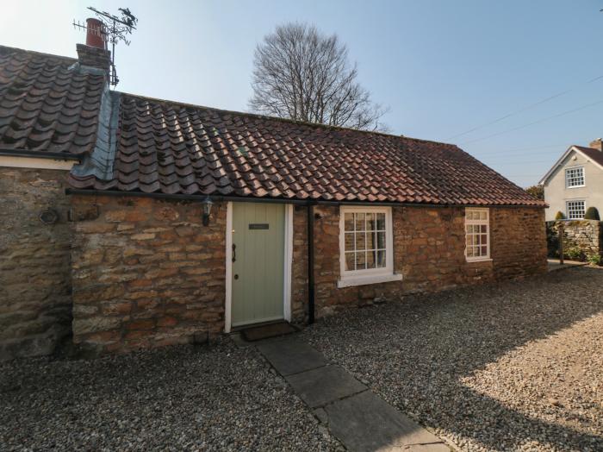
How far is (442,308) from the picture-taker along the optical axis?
677 cm

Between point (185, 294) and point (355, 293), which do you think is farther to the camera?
point (355, 293)

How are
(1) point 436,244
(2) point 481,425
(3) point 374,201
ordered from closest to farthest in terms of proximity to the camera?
(2) point 481,425 < (3) point 374,201 < (1) point 436,244

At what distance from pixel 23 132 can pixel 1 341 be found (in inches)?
123

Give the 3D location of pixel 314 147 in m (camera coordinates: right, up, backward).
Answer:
(0.36, 2.15, -8.09)

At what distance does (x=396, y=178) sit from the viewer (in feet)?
25.8

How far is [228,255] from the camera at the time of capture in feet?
17.2

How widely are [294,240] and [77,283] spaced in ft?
11.5

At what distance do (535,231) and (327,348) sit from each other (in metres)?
9.30

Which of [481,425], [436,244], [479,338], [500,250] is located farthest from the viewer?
[500,250]

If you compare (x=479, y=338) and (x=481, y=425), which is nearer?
(x=481, y=425)

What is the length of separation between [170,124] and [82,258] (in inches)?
147

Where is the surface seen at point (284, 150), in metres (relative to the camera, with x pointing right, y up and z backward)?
(-0.41, 1.86, -7.32)

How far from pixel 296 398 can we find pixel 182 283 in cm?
258

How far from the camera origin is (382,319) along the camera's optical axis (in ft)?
19.9

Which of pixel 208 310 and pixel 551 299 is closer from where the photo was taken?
pixel 208 310

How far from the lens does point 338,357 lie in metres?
4.48

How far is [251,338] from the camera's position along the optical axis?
5.06 m

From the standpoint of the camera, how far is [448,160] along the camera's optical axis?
1061 cm

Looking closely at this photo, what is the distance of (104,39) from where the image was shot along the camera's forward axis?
25.1 feet

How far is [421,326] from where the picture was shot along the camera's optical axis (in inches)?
224

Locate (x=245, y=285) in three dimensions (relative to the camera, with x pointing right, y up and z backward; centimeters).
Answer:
(-104, -110, -553)

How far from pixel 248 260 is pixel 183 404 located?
2604mm
